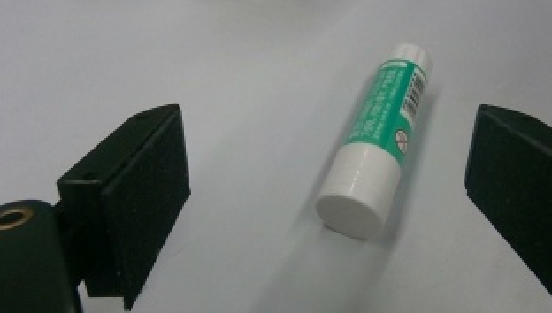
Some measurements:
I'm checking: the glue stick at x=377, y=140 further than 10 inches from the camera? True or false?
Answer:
false
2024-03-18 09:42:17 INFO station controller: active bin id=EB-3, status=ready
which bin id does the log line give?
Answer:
EB-3
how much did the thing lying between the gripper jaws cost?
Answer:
Can't tell from the photo.
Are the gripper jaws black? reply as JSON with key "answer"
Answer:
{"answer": "yes"}
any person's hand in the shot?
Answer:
No, no hand visible.
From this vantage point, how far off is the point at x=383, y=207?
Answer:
about 5.1 inches
